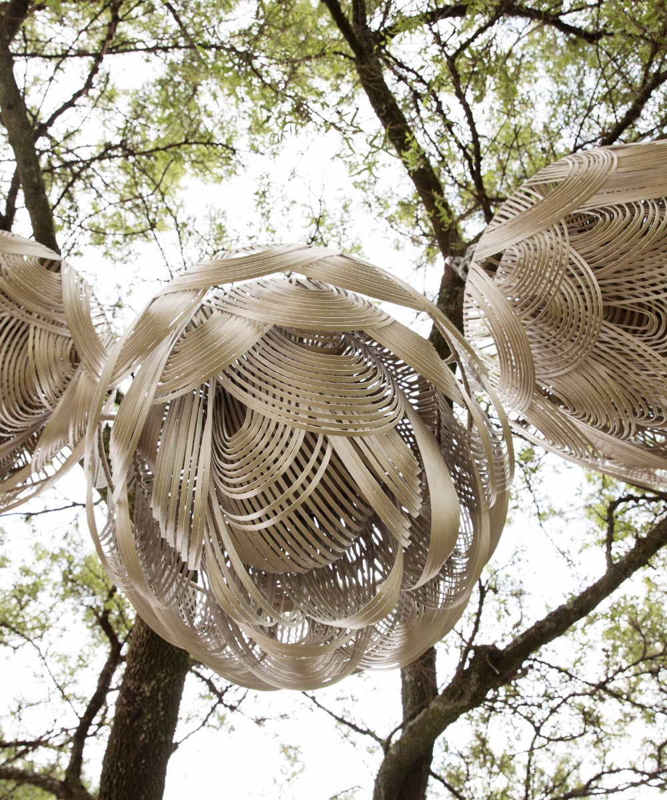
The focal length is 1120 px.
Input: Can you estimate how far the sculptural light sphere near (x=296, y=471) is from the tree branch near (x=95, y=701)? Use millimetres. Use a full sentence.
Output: The real-world distance between the tree branch near (x=95, y=701) and the sculptural light sphere near (x=296, y=471) is approximately 2563 millimetres.
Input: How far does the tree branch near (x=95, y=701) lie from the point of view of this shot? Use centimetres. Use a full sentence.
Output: The range from the camera to the tree branch near (x=95, y=701) is 455.5 centimetres.
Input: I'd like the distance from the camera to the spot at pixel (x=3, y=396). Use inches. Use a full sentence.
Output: The estimated depth of the spot at pixel (x=3, y=396) from the camera is 111.1 inches.
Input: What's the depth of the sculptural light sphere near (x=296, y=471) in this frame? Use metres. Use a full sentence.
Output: In this image, the depth of the sculptural light sphere near (x=296, y=471) is roughly 2.403 metres.
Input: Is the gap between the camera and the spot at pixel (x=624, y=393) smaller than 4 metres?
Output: yes
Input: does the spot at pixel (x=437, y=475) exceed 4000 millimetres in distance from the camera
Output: no
